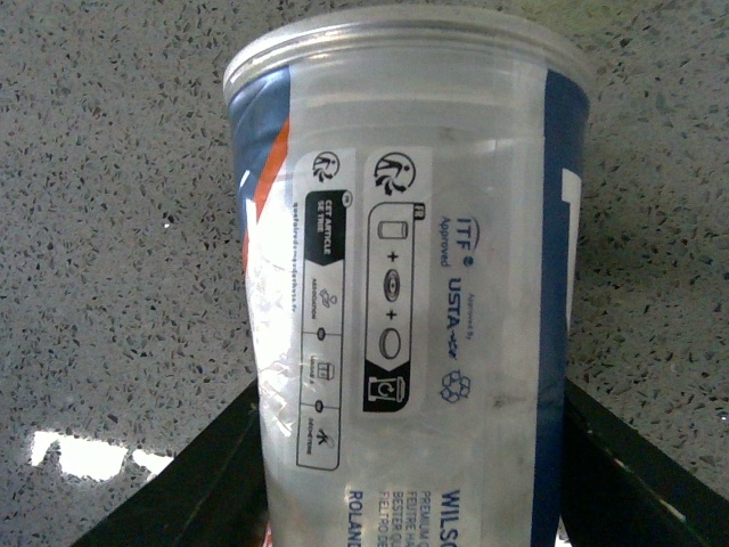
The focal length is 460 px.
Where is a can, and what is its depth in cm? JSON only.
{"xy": [408, 136], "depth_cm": 6.6}
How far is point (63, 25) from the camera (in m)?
0.16
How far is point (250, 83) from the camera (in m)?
0.07
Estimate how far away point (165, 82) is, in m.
0.15
